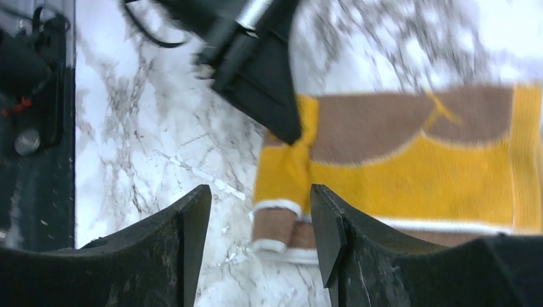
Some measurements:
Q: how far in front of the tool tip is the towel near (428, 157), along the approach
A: 5.3 centimeters
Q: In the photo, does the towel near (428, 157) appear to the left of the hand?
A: no
